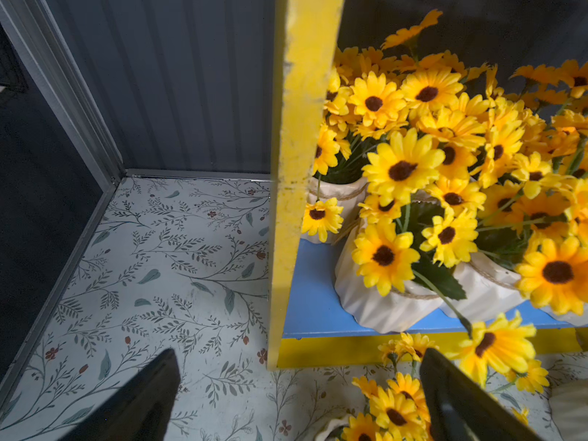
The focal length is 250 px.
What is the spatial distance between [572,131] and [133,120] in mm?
612

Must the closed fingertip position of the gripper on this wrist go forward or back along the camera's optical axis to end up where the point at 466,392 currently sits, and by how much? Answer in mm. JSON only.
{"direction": "back", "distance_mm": 25}

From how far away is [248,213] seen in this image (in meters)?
0.484

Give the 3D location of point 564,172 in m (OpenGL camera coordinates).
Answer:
(0.199, 0.033, -0.178)

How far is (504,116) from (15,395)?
0.542m

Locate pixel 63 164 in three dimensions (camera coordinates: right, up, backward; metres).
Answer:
(-0.395, 0.090, -0.430)

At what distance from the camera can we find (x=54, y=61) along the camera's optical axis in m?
0.380

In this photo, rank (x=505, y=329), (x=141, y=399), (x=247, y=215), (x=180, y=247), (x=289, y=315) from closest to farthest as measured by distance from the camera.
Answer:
(x=141, y=399)
(x=505, y=329)
(x=289, y=315)
(x=180, y=247)
(x=247, y=215)

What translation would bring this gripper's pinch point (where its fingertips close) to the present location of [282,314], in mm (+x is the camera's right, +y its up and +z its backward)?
(-10, -15, -89)

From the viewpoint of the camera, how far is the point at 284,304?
17.2cm

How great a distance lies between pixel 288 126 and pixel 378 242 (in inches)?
3.76

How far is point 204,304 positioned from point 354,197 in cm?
26.9

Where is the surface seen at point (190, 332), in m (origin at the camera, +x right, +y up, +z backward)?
(-0.143, -0.145, -0.346)

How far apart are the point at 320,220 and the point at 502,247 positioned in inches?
5.73

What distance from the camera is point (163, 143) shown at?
0.518m

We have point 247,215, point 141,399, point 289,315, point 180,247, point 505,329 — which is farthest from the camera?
point 247,215

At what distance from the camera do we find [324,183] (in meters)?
0.225

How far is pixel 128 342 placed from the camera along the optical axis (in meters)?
0.331

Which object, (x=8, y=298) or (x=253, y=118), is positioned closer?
(x=8, y=298)

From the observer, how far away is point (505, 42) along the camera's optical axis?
416 mm

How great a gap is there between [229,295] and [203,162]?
30.4 cm

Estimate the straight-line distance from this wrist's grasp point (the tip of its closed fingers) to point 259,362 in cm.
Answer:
27.2

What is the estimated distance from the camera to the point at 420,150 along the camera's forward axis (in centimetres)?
12.0

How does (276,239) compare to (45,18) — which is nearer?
(276,239)

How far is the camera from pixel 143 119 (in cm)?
47.7

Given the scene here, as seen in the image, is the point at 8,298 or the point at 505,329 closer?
the point at 505,329

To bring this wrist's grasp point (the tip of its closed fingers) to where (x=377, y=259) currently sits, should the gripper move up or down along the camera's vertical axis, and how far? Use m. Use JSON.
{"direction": "up", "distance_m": 0.029}
